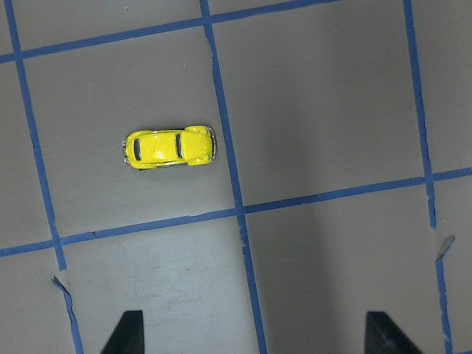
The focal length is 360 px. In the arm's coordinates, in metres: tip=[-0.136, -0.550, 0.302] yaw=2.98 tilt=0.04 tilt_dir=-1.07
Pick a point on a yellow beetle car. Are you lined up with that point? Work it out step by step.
Yellow beetle car: at (147, 149)
Going straight down, the gripper lands at: (239, 216)
Offset right in the image ≈ -0.108 m
Offset up in the image ≈ 0.086 m
Image right, in the arm's axes = (cos(yaw), sin(yaw)) = (cos(2.98), sin(2.98)) = (-0.987, 0.161)
Image up, in the arm's axes = (-sin(yaw), cos(yaw)) = (-0.161, -0.987)
Move = offset right × image right + offset up × image up = -0.108 × (-0.987, 0.161) + 0.086 × (-0.161, -0.987) = (0.093, -0.102) m
Goal = tip + move = (-0.136, -0.550) + (0.093, -0.102) = (-0.043, -0.652) m
Length of the move = √(0.093² + (-0.102)²) = 0.138 m
Lined up (within 0.02 m)? 0.138 ≥ 0.02, so no
